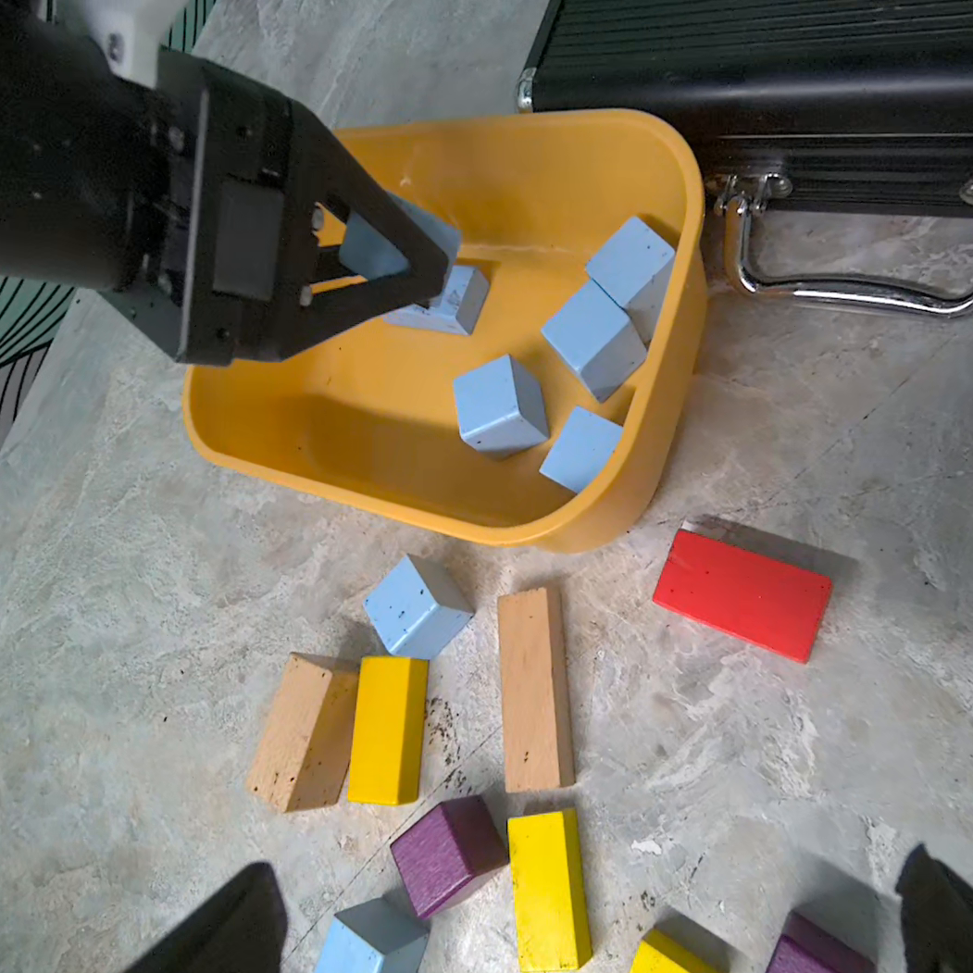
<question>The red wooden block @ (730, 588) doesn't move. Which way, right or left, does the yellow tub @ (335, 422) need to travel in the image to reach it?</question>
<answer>Right</answer>
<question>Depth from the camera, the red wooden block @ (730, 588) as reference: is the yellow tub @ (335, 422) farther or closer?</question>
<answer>Farther</answer>
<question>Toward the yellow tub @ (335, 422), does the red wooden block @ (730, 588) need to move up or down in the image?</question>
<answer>Up</answer>
